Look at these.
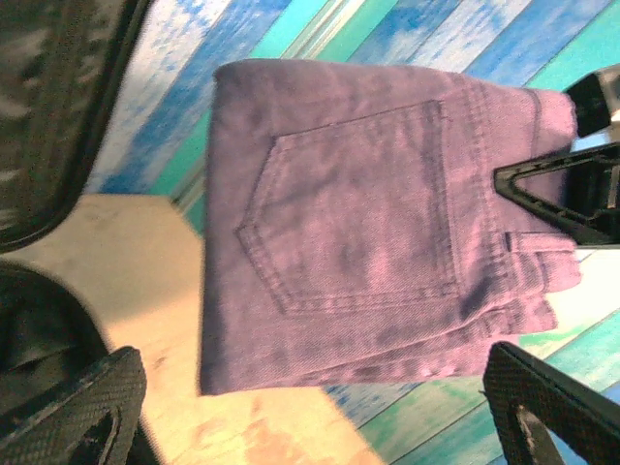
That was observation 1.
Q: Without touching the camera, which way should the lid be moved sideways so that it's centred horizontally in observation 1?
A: right
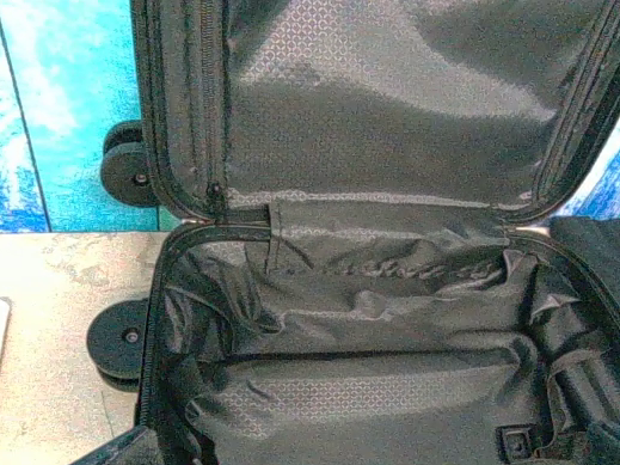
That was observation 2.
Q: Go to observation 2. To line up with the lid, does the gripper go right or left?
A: right
